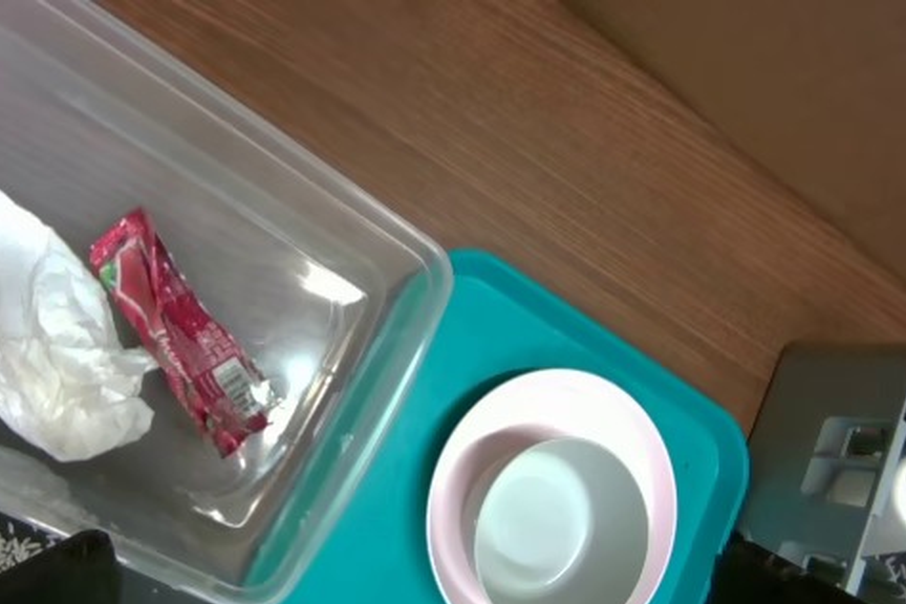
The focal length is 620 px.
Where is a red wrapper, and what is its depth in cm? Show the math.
Pixel: (218, 385)
Endpoints: (108, 234), (253, 433)
Apparent span = √((253 - 108)² + (433 - 234)²) = 246 px
True span ≈ 12.8 cm
Depth = focal length × true span / apparent span = 620 × 12.8 / 246 = 32.3 cm
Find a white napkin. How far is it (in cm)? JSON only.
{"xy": [6, 333], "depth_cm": 28.5}
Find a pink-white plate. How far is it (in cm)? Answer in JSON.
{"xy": [551, 404], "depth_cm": 41.5}
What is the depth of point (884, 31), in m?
0.366
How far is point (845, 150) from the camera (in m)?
0.456
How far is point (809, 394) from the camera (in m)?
0.466
